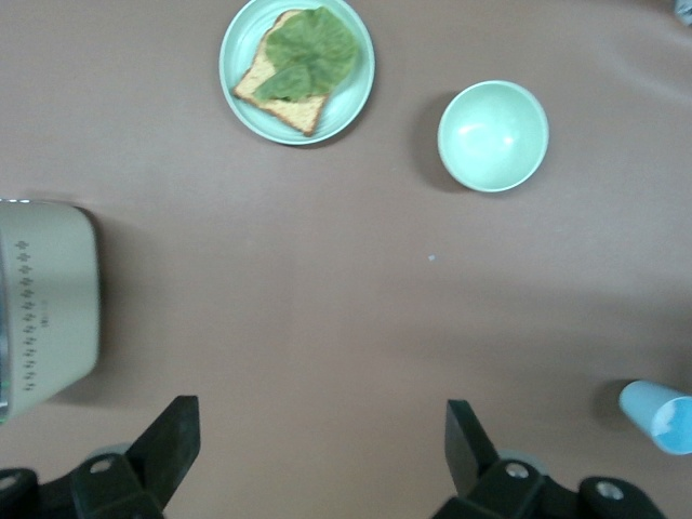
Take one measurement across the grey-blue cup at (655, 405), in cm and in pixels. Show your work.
Real size ≈ 8.0 cm
Edges: (655, 384), (655, 444)
Size in pixels = 444 - 384 = 60 px
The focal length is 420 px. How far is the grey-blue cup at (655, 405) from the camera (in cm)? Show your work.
Depth = focal length * real size / size in pixels = 420 * 8.0 / 60 = 56.0 cm
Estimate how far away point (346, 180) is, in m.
0.579
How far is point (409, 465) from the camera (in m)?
0.623
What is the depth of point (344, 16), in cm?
54.3
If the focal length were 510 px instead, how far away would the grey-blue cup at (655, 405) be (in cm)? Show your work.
Depth = focal length * real size / size in pixels = 510 * 8.0 / 60 = 68.0 cm
